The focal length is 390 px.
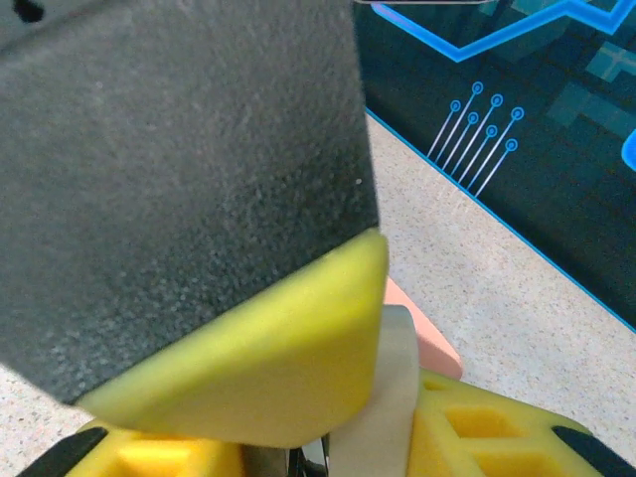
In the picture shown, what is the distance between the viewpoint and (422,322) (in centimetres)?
34.3

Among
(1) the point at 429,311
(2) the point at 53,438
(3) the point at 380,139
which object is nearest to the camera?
(2) the point at 53,438

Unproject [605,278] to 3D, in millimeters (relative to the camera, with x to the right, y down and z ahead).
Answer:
(376, 48, 506)

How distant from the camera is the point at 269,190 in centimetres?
3.8

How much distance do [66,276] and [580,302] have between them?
0.57 metres

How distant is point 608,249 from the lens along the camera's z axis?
0.49 m

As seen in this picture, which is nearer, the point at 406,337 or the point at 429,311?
the point at 406,337

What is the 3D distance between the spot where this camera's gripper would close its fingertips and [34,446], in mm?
251

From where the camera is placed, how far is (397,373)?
6.7 cm

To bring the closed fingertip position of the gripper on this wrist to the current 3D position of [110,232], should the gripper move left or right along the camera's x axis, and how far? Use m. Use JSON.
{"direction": "left", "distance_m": 0.020}

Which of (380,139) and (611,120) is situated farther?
(380,139)

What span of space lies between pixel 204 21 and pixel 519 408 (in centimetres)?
7.5

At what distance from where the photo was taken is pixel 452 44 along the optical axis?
589 mm

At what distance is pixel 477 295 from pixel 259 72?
45.2cm

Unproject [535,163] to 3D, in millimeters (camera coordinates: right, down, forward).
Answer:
(301, -110, 539)

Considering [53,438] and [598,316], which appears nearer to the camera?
[53,438]

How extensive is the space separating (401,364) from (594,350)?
0.47m

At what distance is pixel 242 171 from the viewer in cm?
3.7

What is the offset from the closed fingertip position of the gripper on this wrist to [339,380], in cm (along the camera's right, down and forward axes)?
(0.1, -1.7, -4.3)

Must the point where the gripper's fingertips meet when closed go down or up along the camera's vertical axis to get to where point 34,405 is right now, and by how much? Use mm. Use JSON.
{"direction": "down", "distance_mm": 74}

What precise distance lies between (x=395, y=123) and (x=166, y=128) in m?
0.73

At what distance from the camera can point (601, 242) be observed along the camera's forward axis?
49.9cm

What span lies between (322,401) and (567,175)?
57.5 centimetres

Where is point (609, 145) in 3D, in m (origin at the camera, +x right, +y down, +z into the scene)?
(0.351, -0.117, 0.466)

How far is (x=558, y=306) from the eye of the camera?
0.46 meters

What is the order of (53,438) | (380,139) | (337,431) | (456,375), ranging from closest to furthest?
1. (337,431)
2. (53,438)
3. (456,375)
4. (380,139)

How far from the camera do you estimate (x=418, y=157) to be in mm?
639
